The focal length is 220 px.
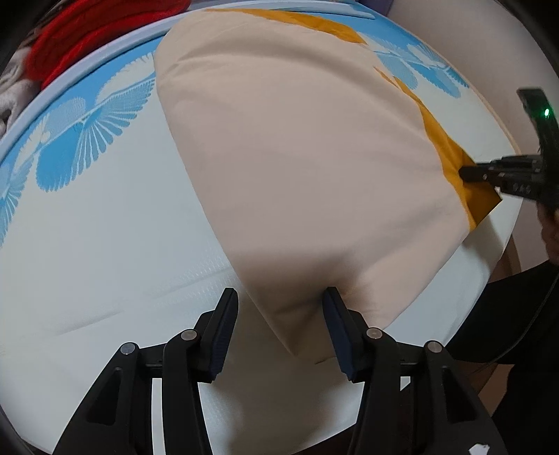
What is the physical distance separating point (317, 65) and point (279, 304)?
0.20m

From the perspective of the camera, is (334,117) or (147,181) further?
(147,181)

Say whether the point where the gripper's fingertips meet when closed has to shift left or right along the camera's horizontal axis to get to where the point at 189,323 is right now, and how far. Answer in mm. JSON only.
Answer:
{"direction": "left", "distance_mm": 72}

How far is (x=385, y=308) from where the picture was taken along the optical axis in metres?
0.12

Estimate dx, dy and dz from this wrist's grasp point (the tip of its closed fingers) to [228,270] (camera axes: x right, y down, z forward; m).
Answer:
(-0.039, -0.009, 0.032)

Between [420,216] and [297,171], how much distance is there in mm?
100

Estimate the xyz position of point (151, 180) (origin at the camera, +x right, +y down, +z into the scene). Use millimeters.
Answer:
(-129, -57, 185)

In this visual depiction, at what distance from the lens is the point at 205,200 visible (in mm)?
136

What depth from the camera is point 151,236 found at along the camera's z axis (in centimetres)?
16.8

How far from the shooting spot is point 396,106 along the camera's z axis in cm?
15.5

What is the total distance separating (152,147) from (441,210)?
0.29m

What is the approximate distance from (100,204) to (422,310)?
0.36 meters

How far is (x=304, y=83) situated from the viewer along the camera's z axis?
0.14 metres

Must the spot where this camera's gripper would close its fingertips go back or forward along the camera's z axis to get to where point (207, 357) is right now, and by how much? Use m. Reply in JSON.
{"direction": "back", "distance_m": 0.064}

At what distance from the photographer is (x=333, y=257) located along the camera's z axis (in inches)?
4.66

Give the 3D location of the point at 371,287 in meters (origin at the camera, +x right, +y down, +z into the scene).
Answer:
(0.057, 0.031, 0.121)

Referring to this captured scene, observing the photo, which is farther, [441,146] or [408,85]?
[408,85]

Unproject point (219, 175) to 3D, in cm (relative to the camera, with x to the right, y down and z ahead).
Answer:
(-3.7, -3.9, 12.9)

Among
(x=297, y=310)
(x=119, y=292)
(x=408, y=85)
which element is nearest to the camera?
(x=297, y=310)

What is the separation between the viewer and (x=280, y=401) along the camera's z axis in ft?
0.50

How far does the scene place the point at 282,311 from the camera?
4.90 inches

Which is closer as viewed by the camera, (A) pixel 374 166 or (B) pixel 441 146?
(A) pixel 374 166

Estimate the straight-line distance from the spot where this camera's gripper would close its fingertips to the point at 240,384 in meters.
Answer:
0.10

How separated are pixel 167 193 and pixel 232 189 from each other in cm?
9.6

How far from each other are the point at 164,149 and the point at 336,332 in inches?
9.08

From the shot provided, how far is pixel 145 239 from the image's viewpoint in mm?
167

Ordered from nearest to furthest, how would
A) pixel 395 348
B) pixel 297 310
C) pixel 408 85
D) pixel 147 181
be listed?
pixel 395 348
pixel 297 310
pixel 147 181
pixel 408 85
